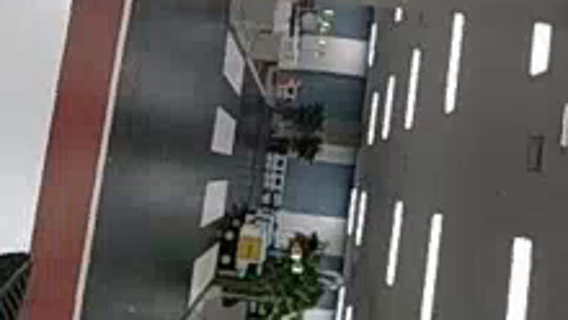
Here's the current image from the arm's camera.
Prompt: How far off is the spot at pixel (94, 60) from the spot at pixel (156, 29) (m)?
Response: 1.03 meters

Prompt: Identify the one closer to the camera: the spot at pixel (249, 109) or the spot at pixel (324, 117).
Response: the spot at pixel (249, 109)

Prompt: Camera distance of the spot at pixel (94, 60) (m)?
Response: 2.74 meters

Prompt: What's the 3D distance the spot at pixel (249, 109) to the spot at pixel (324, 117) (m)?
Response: 4.35 meters

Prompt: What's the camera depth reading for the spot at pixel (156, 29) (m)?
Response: 3.70 meters

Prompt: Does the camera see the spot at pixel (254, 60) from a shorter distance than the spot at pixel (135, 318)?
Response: no

